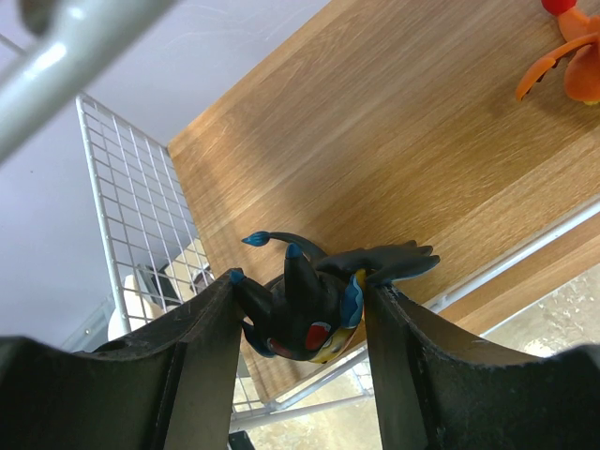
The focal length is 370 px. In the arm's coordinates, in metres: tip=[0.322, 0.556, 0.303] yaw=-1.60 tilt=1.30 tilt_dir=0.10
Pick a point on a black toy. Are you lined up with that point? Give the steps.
Black toy: at (305, 314)
Where the gripper would land if lowered vertically: (332, 291)
Offset right in the image ≈ 0.014 m (as if seen from straight overhead; perspective puts the point's pixel left of the landing spot)
Offset up in the image ≈ -0.022 m
Image right, in the arm's axes = (cos(yaw), sin(yaw)) = (cos(-1.60), sin(-1.60)) = (-0.029, -1.000)
Image up, in the arm's axes = (-sin(yaw), cos(yaw)) = (1.000, -0.029)
Move = offset right × image right + offset up × image up = 0.014 × (-0.029, -1.000) + (-0.022) × (1.000, -0.029) = (-0.022, -0.013) m
New position = tip + move = (0.322, 0.556) + (-0.022, -0.013) = (0.300, 0.543) m
Distance to move = √((-0.022)² + (-0.013)²) = 0.026 m
Lined up (within 0.02 m)? 0.026 ≥ 0.02, so no
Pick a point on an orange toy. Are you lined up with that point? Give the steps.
Orange toy: at (579, 28)
Where the gripper would land if lowered vertically: (332, 291)
Offset right in the image ≈ 0.119 m
Offset up in the image ≈ 0.096 m
Image right, in the arm's axes = (cos(yaw), sin(yaw)) = (cos(-1.60), sin(-1.60)) = (-0.029, -1.000)
Image up, in the arm's axes = (-sin(yaw), cos(yaw)) = (1.000, -0.029)
Move = offset right × image right + offset up × image up = 0.119 × (-0.029, -1.000) + 0.096 × (1.000, -0.029) = (0.093, -0.122) m
New position = tip + move = (0.322, 0.556) + (0.093, -0.122) = (0.415, 0.434) m
Distance to move = √(0.093² + (-0.122)²) = 0.153 m
Lined up (within 0.02 m)? 0.153 ≥ 0.02, so no
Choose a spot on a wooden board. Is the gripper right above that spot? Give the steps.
Wooden board: at (380, 130)
Where the gripper would land if lowered vertically: (332, 291)
Offset right in the image ≈ 0.030 m
Offset up in the image ≈ 0.080 m
Image right, in the arm's axes = (cos(yaw), sin(yaw)) = (cos(-1.60), sin(-1.60)) = (-0.029, -1.000)
Image up, in the arm's axes = (-sin(yaw), cos(yaw)) = (1.000, -0.029)
Move = offset right × image right + offset up × image up = 0.030 × (-0.029, -1.000) + 0.080 × (1.000, -0.029) = (0.079, -0.032) m
New position = tip + move = (0.322, 0.556) + (0.079, -0.032) = (0.401, 0.524) m
Distance to move = √(0.079² + (-0.032)²) = 0.085 m
Lined up (within 0.02 m)? 0.085 ≥ 0.02, so no
